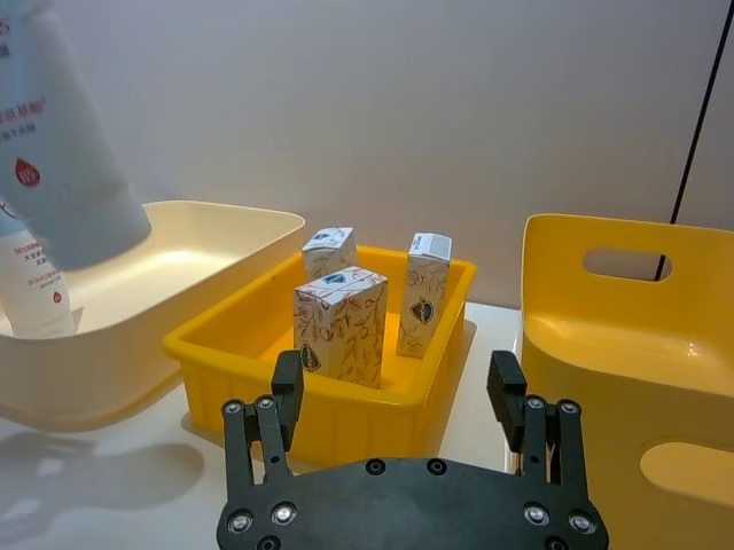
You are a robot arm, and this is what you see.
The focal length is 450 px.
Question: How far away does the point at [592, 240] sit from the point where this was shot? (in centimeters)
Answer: approximately 44.6 centimeters

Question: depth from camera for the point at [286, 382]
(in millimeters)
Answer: approximately 155 millimeters

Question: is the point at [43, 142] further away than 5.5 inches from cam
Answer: yes

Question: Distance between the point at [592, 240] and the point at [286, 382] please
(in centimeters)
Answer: approximately 39.1 centimeters

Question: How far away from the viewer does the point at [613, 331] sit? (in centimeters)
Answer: approximately 46.3 centimeters

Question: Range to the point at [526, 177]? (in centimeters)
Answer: approximately 46.3 centimeters

